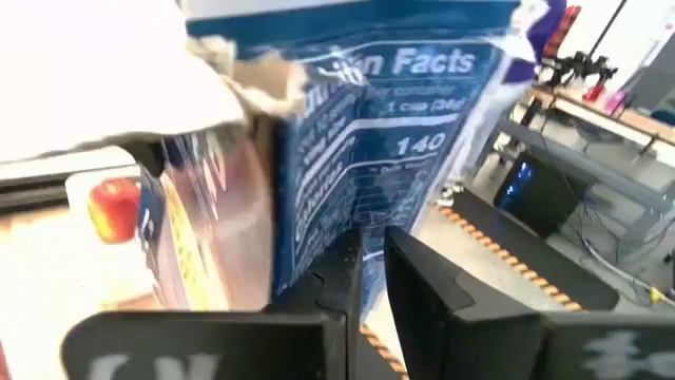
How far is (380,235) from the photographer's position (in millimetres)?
111

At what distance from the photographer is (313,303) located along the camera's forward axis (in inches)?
2.39

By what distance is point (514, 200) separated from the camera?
2.318 metres

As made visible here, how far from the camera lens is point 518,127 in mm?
2462

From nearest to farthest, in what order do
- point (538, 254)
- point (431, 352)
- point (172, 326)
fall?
1. point (172, 326)
2. point (431, 352)
3. point (538, 254)

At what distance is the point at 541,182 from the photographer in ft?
7.090

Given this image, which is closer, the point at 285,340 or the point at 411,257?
the point at 285,340

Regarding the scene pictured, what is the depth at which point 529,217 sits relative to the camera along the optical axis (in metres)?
2.257

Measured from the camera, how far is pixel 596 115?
2.052m

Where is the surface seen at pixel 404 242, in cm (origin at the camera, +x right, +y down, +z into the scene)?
(1.8, 1.4, 9.1)

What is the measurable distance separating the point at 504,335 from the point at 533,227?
2.576 m

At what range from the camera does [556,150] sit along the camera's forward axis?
224.1 cm

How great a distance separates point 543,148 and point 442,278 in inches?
103.79

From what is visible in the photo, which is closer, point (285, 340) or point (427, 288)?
point (285, 340)

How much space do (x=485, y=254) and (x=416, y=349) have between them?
209.5 cm

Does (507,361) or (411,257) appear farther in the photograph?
(411,257)

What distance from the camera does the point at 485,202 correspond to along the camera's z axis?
2427 millimetres

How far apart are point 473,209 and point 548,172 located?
1.661ft

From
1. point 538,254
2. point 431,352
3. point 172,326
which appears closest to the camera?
point 172,326

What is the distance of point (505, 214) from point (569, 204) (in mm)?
395

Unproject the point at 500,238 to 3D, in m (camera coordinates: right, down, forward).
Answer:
(1.031, 0.309, 2.124)

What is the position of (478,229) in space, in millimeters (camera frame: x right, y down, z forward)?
(900, 259, 2146)

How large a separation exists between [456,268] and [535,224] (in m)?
2.536
